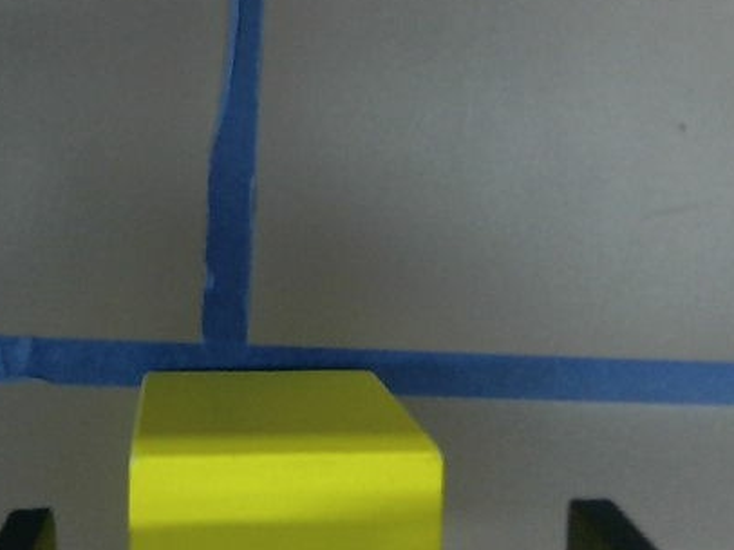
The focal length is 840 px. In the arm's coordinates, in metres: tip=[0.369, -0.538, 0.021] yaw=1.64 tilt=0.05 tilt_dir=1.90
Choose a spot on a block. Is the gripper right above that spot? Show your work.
Block: at (281, 507)
Going straight down, the gripper lands at: (304, 522)
Gap right in the picture ~ -0.006 m
Gap up in the picture ~ 0.014 m
Picture right, in the arm's axes = (cos(yaw), sin(yaw)) = (cos(1.64), sin(1.64)) = (-0.069, 0.998)
Picture up, in the arm's axes = (-sin(yaw), cos(yaw)) = (-0.998, -0.069)
Move = gap right * picture right + gap up * picture up = -0.006 * (-0.069, 0.998) + 0.014 * (-0.998, -0.069) = (-0.014, -0.007) m
Target = tip + move = (0.369, -0.538) + (-0.014, -0.007) = (0.355, -0.545) m
Distance to move = sqrt((-0.014)**2 + (-0.007)**2) = 0.016 m
Lined up (within 0.02 m)? 0.016 < 0.02, so yes
